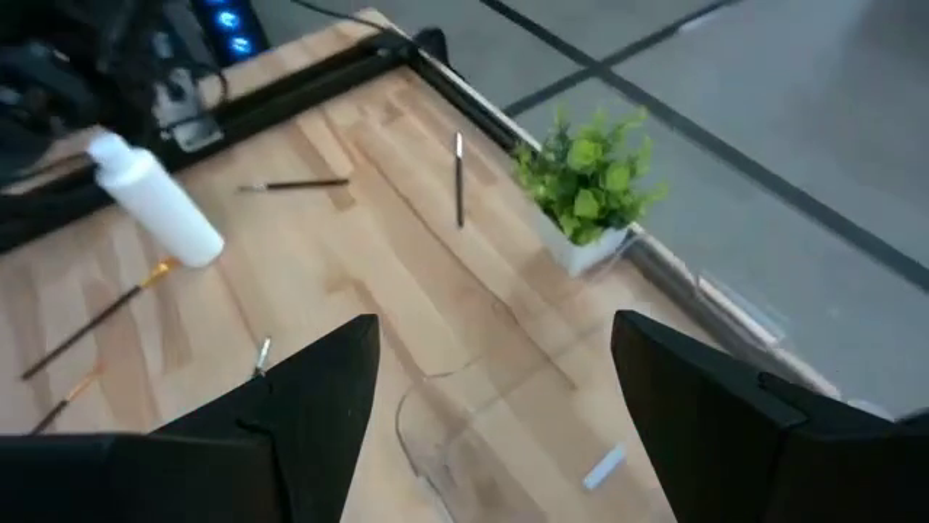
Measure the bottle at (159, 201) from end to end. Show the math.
Real size ≈ 16.1 cm
Endpoints: (94, 139), (216, 256)
Apparent size = √((216 − 94)² + (256 − 139)²) = 169 px
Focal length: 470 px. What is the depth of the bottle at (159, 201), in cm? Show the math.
Depth = focal length × real size / apparent size = 470 × 16.1 / 169 = 44.8 cm
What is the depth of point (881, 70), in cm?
180.5
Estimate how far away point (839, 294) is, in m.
1.330
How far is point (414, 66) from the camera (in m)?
0.686
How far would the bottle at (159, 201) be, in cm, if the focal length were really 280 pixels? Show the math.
Depth = focal length × real size / apparent size = 280 × 16.1 / 169 = 26.7 cm
